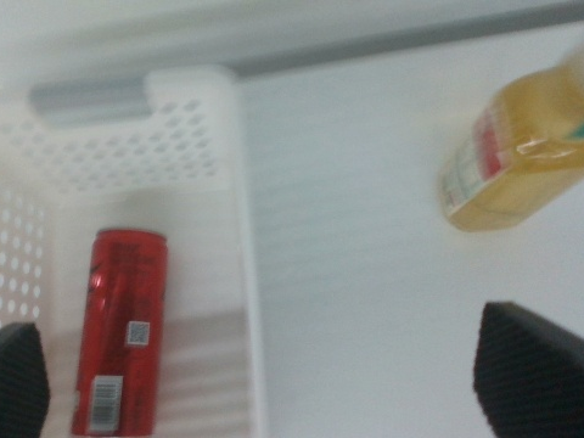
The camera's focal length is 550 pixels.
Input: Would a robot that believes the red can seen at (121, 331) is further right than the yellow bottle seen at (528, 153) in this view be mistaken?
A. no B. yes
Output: B.
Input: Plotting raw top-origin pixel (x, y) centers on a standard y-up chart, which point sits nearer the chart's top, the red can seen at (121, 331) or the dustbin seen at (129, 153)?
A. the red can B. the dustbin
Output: A.
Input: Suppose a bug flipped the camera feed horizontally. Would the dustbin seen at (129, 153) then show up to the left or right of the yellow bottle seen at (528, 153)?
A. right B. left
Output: A.
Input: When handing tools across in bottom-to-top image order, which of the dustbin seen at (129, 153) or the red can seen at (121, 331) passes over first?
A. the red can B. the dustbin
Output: A.
